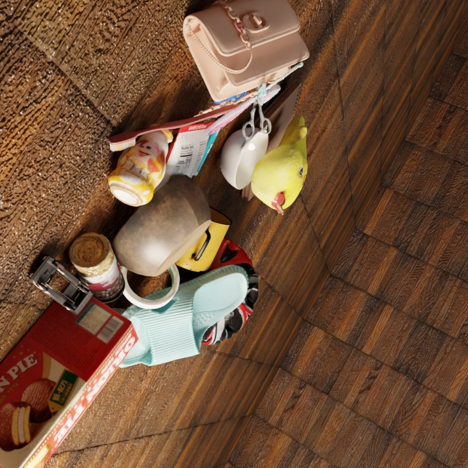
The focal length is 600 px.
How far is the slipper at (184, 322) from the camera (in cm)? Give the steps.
Opposite edges: (120, 366), (243, 268)
Real size parallel to the image plane ≈ 25.4 cm
Size in the image = √((243 − 120)² + (366 − 268)²) = 157 px
Depth = focal length × real size ÷ size in the image = 600 × 25.4 ÷ 157 = 97.1 cm
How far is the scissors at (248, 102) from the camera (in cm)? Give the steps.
Opposite edges: (207, 134), (303, 62)
Real size parallel to the image plane ≈ 17.3 cm
Size in the image = √((303 − 207)² + (134 − 62)²) = 120 px
Depth = focal length × real size ÷ size in the image = 600 × 17.3 ÷ 120 = 86.5 cm
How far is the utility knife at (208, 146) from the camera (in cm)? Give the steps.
Opposite edges: (210, 122), (196, 175)
Real size parallel to the image plane ≈ 9.0 cm
Size in the image = √((210 − 196)² + (175 − 122)²) = 55 px
Depth = focal length × real size ÷ size in the image = 600 × 9.0 ÷ 55 = 98.2 cm
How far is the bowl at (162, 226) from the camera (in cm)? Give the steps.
Opposite edges: (122, 266), (202, 190)
Real size parallel to the image plane ≈ 15.9 cm
Size in the image = √((202 − 122)² + (266 − 190)²) = 110 px
Depth = focal length × real size ÷ size in the image = 600 × 15.9 ÷ 110 = 86.7 cm
